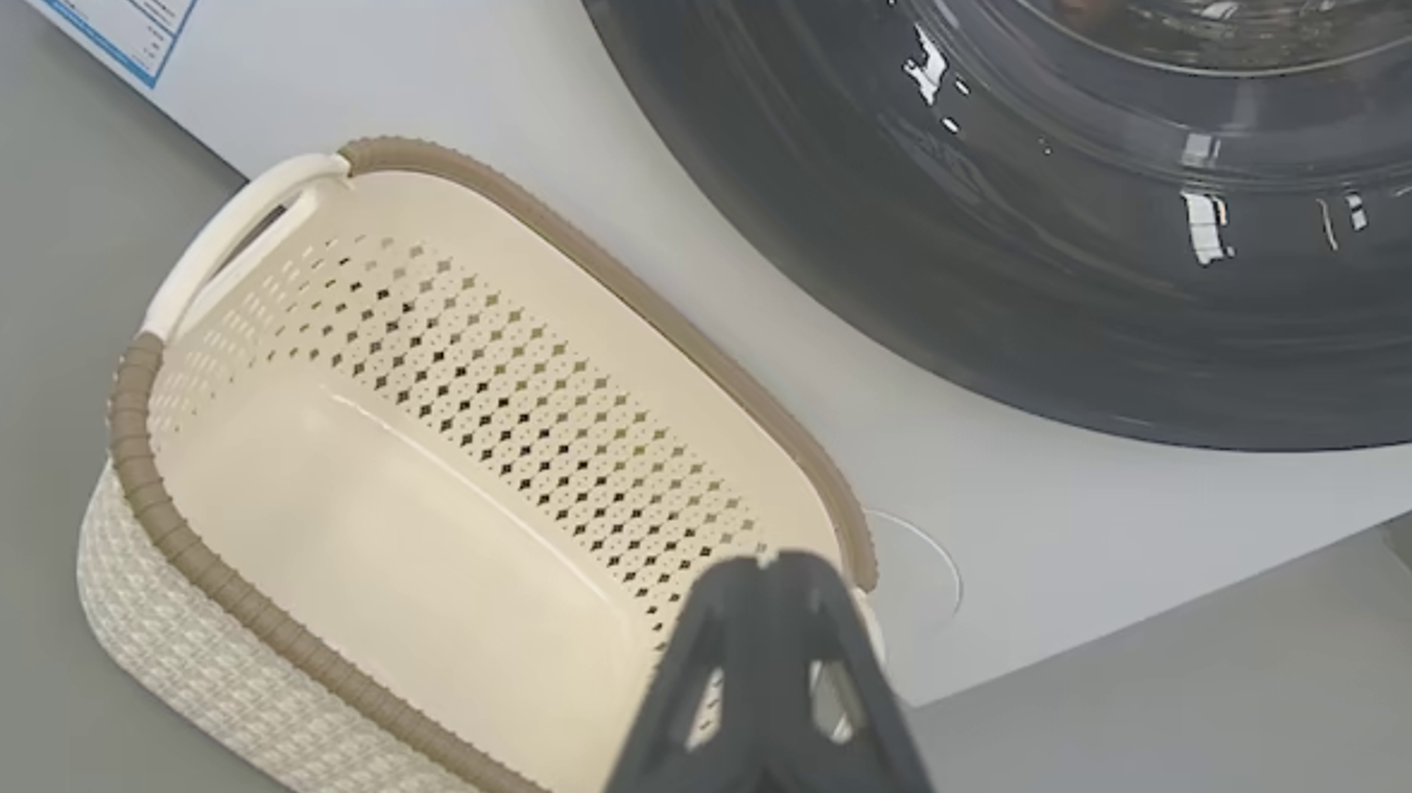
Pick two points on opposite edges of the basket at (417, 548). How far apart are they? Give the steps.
Real size ≈ 23.4 cm
Opposite edges: (243, 756), (640, 285)
Size in pixels = sqrt((640 - 243)^2 + (756 - 285)^2) = 616 px
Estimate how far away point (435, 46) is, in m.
0.455
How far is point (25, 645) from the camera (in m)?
0.405
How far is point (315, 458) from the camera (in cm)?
51.2
